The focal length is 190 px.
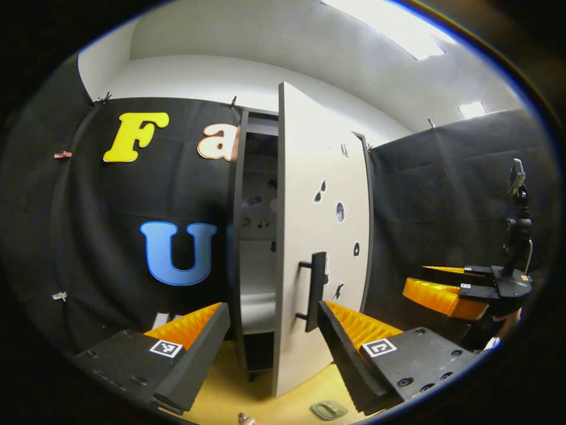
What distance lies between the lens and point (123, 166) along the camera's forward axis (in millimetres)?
568

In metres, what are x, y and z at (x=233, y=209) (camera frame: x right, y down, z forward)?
(-0.107, -0.008, 0.395)

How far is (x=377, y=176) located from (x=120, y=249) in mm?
1665

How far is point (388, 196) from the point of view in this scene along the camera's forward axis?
1.215 m

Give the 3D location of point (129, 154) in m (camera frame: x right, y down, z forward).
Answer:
(-0.657, -0.289, 0.578)

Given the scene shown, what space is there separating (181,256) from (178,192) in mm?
307

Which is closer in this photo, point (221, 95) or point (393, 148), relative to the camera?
point (221, 95)

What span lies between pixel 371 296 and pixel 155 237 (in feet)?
4.621

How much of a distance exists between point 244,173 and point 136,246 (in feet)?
1.859

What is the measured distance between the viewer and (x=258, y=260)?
697 millimetres

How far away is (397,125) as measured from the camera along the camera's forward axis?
83.79 inches

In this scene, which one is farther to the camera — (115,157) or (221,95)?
(221,95)

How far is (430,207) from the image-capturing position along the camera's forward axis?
923 millimetres

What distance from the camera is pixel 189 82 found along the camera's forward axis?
30.60 inches

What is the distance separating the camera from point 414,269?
37.54 inches

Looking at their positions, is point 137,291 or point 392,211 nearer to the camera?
point 137,291

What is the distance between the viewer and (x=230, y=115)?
0.854 meters

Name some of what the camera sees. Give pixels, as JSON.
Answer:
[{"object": "yellow desk", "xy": [250, 395]}]
